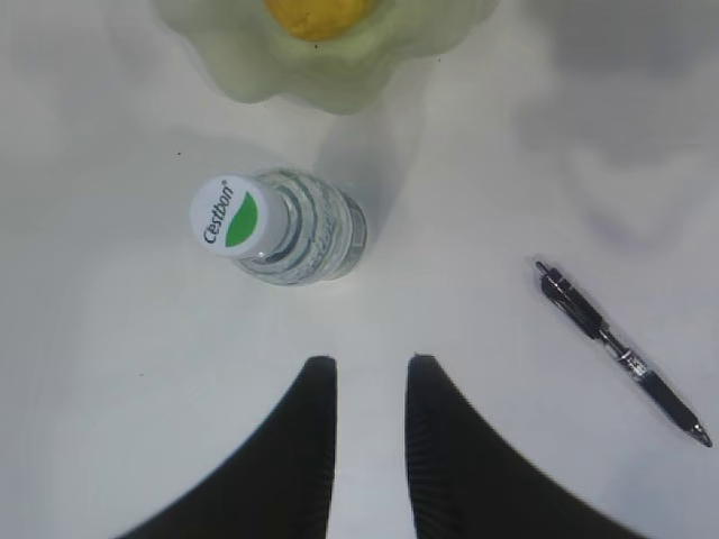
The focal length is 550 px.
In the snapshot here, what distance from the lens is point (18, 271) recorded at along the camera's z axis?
0.424m

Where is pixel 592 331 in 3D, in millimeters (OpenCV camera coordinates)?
(144, 50, 346)

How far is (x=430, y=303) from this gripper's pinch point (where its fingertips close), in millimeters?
253

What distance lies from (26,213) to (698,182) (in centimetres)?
46.7

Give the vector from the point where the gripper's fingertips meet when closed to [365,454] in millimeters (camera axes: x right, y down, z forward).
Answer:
(1, 106, 256)

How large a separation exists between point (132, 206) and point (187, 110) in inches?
3.18

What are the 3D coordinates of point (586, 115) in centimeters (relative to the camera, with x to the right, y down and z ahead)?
(14.3, -8.6, 35.2)

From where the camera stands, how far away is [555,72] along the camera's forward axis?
1.168 feet

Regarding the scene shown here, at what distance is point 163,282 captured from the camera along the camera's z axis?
0.403 meters

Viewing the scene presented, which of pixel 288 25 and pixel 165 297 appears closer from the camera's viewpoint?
pixel 288 25

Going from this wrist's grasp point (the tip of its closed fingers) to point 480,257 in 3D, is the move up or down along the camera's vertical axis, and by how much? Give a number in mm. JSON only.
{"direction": "up", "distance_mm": 27}

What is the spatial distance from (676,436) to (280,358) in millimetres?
257

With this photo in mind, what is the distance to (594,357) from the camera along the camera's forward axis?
35.1 centimetres

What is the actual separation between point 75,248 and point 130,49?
0.501 feet

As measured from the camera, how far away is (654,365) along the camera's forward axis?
344 mm

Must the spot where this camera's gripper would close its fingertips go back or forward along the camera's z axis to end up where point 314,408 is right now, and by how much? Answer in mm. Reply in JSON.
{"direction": "back", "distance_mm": 27}

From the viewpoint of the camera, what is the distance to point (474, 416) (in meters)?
0.093

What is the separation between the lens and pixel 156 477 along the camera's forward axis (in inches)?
15.85

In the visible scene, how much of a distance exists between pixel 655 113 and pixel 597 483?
234 mm

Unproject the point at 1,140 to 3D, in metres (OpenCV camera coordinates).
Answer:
(-0.275, -0.085, 0.428)

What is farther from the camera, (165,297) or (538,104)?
(165,297)

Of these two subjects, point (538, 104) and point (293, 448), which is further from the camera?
point (538, 104)

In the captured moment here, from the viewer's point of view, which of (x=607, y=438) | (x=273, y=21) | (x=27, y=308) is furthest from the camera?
(x=27, y=308)

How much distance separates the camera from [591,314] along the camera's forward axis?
34.5 centimetres

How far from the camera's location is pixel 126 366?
1.338 ft

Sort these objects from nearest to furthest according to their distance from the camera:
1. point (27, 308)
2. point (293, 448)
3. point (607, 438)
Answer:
point (293, 448)
point (607, 438)
point (27, 308)

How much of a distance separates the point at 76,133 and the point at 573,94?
13.89 inches
